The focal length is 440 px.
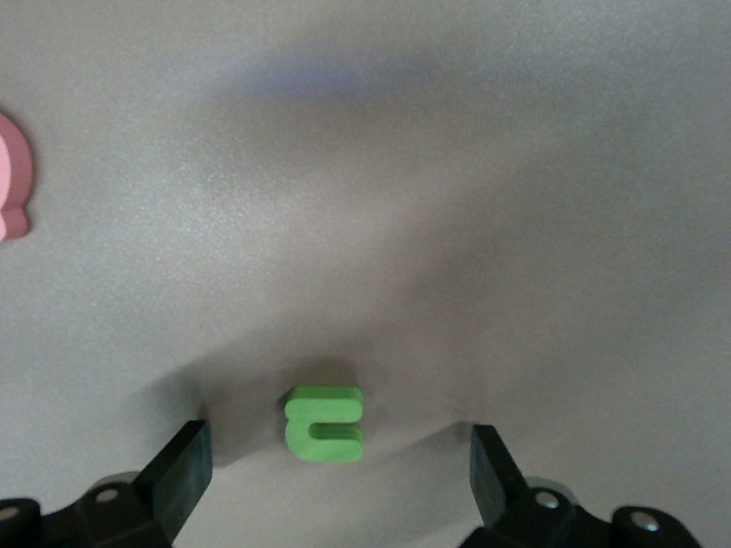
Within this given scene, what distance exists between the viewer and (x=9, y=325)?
13.5 cm

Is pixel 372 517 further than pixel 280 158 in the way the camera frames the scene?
Yes

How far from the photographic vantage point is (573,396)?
0.474 ft

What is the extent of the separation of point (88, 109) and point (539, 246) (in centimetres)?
13.3

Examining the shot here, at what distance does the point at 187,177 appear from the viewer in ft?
0.408

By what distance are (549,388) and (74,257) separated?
153mm

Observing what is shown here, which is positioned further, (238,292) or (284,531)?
(284,531)

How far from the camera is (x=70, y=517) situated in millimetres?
102

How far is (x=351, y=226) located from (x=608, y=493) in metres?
0.130

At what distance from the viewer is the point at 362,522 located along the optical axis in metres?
0.157

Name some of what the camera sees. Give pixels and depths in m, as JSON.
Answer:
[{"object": "green letter", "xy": [324, 424], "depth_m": 0.146}]

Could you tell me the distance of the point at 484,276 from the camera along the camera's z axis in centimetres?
13.3

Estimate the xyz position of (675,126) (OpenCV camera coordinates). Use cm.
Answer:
(8.6, -4.3, 12.3)

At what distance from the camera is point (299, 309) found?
13.5 cm

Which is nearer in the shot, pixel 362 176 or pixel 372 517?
pixel 362 176

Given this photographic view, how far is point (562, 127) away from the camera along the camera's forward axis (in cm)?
12.2

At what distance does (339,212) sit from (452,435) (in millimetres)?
83

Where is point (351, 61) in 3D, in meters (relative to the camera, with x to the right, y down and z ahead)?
(-0.005, -0.058, 0.117)
